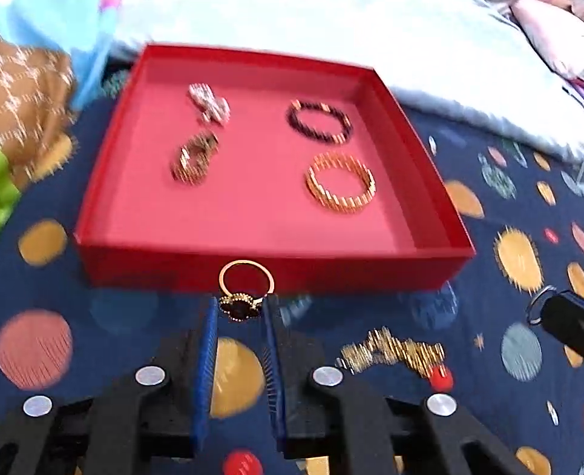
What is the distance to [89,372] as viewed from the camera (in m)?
0.17

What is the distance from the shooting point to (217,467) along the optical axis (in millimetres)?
163

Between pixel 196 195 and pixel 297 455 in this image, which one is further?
pixel 196 195

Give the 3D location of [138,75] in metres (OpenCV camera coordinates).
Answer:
(-0.132, -0.142, 0.284)

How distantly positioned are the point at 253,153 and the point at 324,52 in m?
0.18

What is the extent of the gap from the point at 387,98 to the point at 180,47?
0.21m

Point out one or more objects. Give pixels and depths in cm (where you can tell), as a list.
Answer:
- gold ring [246, 290]
- blanket [117, 323]: 19.3 cm

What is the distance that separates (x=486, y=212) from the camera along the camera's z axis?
1.113 ft

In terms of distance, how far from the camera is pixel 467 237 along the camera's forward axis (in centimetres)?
23.3

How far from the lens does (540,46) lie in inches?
32.99

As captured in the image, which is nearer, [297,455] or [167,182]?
[297,455]

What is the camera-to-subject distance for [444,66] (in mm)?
475

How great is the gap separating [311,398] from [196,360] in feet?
0.09

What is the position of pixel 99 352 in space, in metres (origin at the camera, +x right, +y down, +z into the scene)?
(-0.104, 0.066, 0.179)

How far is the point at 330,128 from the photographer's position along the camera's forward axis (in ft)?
1.16

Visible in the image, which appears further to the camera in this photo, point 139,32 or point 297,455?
point 139,32

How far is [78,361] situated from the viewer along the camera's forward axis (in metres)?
0.17

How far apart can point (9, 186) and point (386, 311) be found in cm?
29.4
